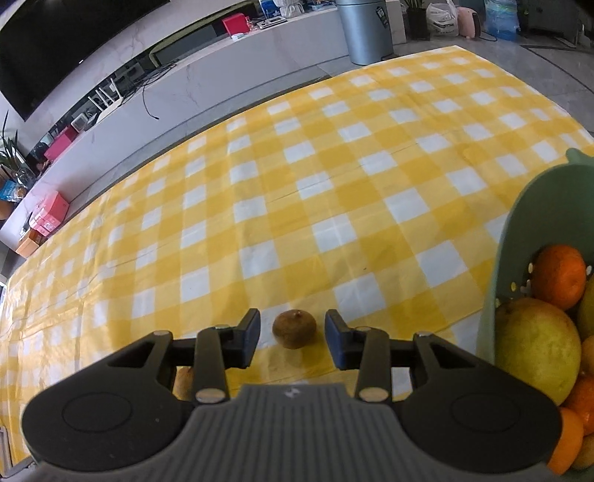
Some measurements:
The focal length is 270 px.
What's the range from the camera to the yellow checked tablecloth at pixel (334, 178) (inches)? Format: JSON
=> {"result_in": 9.1}
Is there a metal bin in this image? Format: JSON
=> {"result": true}
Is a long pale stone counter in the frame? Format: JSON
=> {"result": true}
